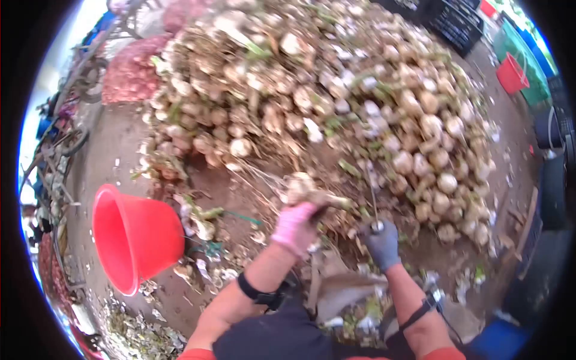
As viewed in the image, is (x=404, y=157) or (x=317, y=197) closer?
(x=317, y=197)

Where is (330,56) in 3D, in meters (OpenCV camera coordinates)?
(0.106, -0.405, 0.515)

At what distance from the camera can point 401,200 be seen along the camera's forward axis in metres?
0.448

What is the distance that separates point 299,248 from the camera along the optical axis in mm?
280

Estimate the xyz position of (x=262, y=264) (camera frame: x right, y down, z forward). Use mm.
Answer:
(-58, 139, 268)

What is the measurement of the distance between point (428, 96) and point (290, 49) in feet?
1.213

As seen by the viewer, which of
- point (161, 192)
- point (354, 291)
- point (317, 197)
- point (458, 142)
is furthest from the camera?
point (161, 192)

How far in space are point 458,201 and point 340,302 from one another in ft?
1.388

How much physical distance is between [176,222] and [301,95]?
1.696 ft

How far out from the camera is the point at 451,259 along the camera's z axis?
41.2cm

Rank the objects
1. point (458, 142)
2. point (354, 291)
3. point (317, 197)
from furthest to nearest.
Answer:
point (354, 291)
point (458, 142)
point (317, 197)

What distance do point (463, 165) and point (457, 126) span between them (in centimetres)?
12.3

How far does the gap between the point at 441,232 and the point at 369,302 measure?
29.2 centimetres

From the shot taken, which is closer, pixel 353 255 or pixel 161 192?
pixel 353 255

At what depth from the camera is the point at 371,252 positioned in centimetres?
33.8

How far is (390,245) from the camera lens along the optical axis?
0.326 m

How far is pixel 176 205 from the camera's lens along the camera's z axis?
51.7cm

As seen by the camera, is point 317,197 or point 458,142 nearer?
point 317,197

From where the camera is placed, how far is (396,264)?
1.017 feet

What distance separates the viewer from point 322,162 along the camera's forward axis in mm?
495

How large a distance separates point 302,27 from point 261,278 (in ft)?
1.991

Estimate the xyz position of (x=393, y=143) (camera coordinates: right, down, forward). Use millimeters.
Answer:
(259, -92, 448)

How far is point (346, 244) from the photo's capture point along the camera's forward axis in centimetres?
44.9
